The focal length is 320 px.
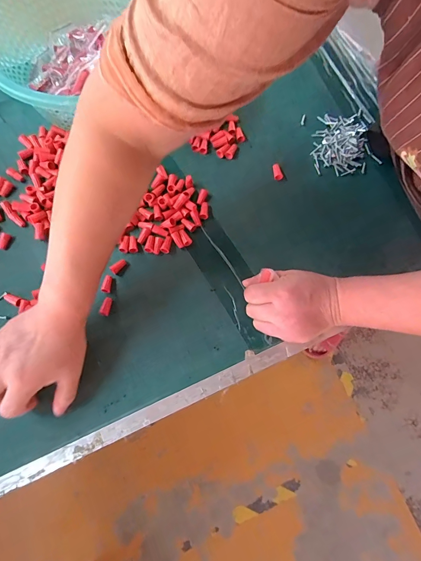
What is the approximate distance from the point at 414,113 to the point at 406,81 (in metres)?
0.02

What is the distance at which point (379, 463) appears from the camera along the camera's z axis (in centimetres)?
105.4

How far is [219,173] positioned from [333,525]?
1.11 meters

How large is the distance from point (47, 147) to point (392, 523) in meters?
1.36

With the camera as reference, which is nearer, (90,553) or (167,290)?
(167,290)

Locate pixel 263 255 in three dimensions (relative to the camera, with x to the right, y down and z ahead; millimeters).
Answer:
(73, -34, 450)

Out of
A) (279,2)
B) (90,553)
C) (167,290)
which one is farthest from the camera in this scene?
(90,553)

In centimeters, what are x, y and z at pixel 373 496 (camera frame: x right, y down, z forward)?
(51.7, 69.1, 101.3)

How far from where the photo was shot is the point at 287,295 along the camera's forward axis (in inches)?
14.42

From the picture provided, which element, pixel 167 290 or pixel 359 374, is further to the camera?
pixel 359 374

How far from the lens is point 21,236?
439 millimetres

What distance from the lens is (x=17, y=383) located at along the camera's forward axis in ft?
1.06

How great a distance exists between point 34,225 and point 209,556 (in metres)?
1.09

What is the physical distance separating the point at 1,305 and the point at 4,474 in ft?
0.66

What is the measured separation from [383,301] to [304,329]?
8.9cm

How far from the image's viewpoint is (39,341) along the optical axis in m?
0.33

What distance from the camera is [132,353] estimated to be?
0.41 m

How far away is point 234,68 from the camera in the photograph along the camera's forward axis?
214 mm

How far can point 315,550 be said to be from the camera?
0.96 metres

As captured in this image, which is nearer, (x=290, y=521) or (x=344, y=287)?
(x=344, y=287)

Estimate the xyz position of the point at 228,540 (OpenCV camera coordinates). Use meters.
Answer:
(0.054, 0.803, 0.963)

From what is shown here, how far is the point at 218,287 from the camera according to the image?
1.418 ft

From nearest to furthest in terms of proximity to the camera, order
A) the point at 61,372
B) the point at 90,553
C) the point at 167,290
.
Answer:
the point at 61,372 < the point at 167,290 < the point at 90,553
